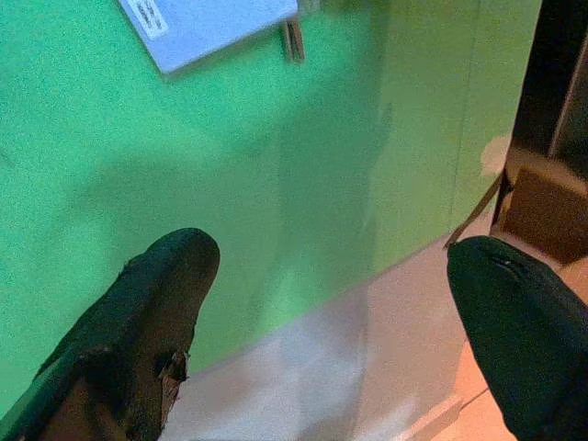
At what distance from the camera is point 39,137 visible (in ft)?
0.640

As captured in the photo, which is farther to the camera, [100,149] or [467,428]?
[467,428]

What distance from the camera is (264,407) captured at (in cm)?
44.1

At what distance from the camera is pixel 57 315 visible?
0.251m

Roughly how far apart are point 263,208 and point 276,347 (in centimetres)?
17.5

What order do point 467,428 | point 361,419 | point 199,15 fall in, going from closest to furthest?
point 199,15 → point 361,419 → point 467,428

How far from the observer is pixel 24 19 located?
0.555 feet

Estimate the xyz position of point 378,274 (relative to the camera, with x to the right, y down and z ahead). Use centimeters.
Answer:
(8.9, 5.9, 41.1)

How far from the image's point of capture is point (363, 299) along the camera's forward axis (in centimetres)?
42.2

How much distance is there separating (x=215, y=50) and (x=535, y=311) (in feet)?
0.649

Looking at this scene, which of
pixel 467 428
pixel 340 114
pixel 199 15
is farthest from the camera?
pixel 467 428

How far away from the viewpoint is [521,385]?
71mm

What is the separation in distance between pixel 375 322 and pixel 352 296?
0.257 feet

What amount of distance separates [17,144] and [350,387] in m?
0.485

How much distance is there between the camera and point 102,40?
0.186 meters

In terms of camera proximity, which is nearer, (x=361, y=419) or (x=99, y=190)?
(x=99, y=190)

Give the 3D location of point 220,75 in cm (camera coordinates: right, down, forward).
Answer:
(-4.6, -8.5, 22.1)

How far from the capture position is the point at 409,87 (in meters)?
0.296

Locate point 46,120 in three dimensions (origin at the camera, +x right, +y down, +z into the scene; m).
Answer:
(-0.130, -0.051, 0.193)

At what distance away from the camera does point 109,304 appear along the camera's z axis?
0.066m

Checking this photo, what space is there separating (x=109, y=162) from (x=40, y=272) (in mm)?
84

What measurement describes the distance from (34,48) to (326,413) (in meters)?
0.535

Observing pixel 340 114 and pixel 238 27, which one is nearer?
pixel 238 27
